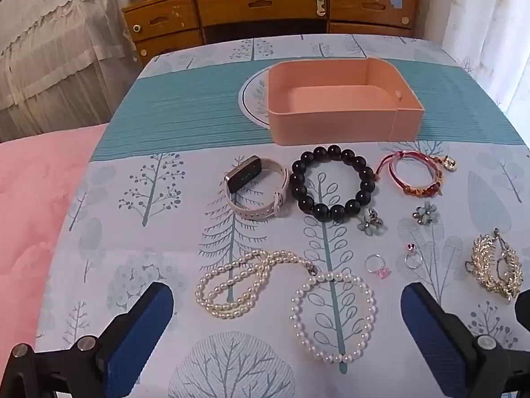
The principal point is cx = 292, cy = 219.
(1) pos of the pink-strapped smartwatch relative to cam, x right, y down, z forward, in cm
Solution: -3.7, -3.3, 27.8
